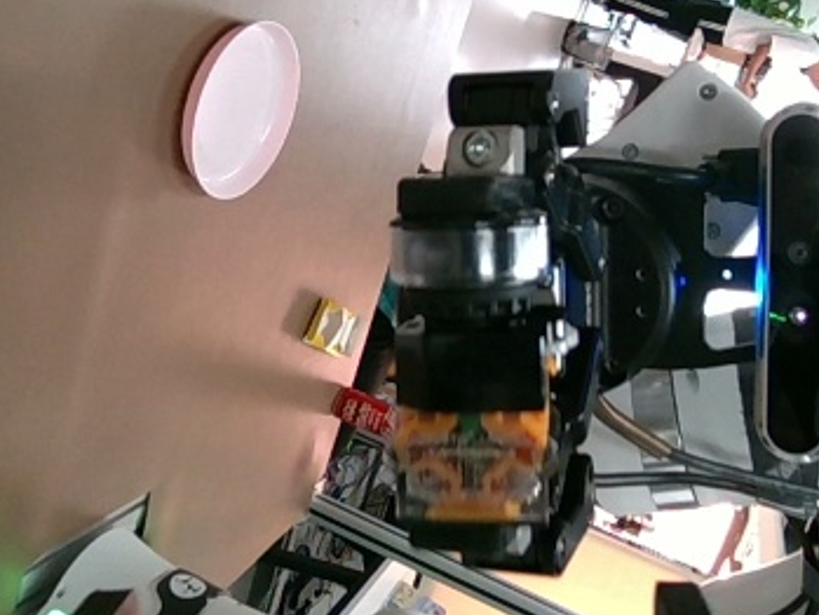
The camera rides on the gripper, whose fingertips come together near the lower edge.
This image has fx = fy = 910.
In the end effector's frame, where vertically is the held switch at (477, 449) compared with the gripper's line of pointing? Tell me briefly.
Just 0.6 in up.
Figure out whether the held switch at (477, 449) lies left or right of the hand. Tell me briefly.
It's right for the held switch at (477, 449).
